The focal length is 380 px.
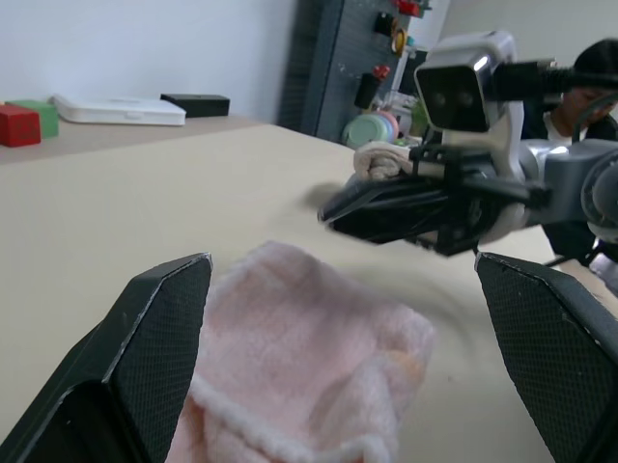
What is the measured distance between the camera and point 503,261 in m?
0.089

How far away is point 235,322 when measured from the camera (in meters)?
0.230

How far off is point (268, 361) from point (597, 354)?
178 millimetres

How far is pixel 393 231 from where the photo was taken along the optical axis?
7.44 inches

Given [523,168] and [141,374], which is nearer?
[141,374]

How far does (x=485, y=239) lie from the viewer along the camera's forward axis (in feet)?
0.729

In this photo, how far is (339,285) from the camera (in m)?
0.262

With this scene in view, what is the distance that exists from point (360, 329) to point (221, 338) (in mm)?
86

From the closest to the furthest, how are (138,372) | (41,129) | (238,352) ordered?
(138,372)
(238,352)
(41,129)

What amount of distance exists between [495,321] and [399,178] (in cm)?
13.2

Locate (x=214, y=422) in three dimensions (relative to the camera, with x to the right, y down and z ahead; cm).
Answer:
(-4.3, 8.5, 16.9)

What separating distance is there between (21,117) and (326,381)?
48.3 centimetres

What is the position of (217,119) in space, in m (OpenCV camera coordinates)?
(-0.205, -0.256, 0.842)

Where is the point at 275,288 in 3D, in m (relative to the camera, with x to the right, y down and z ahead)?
(-0.023, 0.036, 0.250)

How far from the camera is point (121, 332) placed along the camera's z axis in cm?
6.3

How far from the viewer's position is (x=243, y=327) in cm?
23.0

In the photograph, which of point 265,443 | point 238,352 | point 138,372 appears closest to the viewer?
point 138,372

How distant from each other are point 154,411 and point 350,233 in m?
0.127

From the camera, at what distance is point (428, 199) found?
19.7 centimetres

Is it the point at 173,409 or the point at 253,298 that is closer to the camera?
the point at 173,409

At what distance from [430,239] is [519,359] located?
13.6cm

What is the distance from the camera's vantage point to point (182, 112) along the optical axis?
71.0 cm

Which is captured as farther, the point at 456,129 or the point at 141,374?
the point at 456,129
